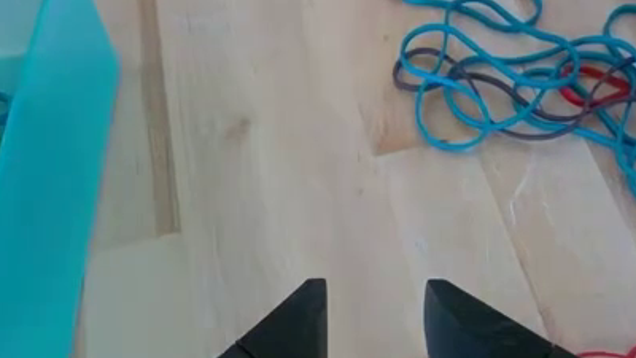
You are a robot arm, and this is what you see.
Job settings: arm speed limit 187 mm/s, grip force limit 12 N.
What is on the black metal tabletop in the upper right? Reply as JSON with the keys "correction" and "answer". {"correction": "The surface is light wood, not black metal.", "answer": "a tangle of blue, dark and red bands"}
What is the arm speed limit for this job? 187 mm/s
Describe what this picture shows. A gripper's two dark fingers are open above a light wooden surface, with a tangle of blue, dark and red bands at the upper right and part of a teal object at the left edge.
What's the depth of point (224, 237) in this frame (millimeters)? 215 millimetres
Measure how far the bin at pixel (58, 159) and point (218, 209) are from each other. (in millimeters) 64 millimetres
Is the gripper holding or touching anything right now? No, the gripper's fingers are open and nothing is between them.
